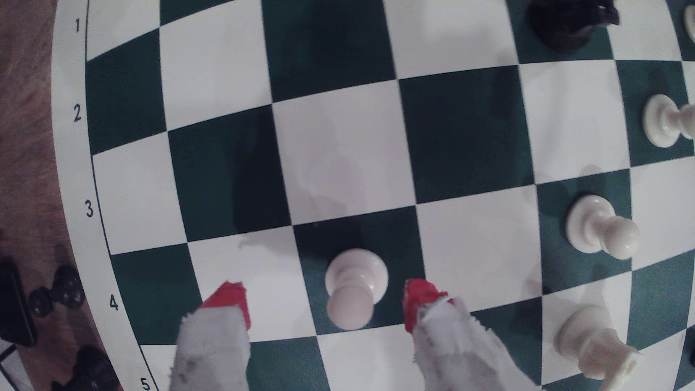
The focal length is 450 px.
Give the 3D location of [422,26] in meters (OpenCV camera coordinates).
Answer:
(0.017, -0.053, 0.122)

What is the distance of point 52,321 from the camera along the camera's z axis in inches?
5.90

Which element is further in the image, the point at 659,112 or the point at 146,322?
the point at 146,322

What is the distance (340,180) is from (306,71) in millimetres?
34

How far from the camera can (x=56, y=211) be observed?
0.141m

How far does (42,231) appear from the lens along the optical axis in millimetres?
143

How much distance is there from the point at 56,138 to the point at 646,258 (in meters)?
0.230

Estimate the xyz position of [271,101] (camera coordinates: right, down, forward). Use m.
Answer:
(-0.028, -0.031, 0.128)

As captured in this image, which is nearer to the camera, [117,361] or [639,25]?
[639,25]

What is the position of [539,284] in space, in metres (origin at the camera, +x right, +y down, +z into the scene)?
(0.056, 0.026, 0.133)

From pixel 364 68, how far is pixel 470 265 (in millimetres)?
67

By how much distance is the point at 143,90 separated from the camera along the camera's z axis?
130 millimetres

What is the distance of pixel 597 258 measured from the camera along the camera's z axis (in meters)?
0.130

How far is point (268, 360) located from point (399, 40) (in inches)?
4.41

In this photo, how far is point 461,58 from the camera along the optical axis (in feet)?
0.404

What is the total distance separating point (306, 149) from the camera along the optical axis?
0.130 m

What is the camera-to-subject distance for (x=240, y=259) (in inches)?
5.38

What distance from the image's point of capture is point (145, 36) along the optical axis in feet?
0.415

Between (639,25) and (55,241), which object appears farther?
(55,241)

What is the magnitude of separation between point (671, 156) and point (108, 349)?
0.233 m

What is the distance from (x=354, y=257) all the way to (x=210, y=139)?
2.25 inches
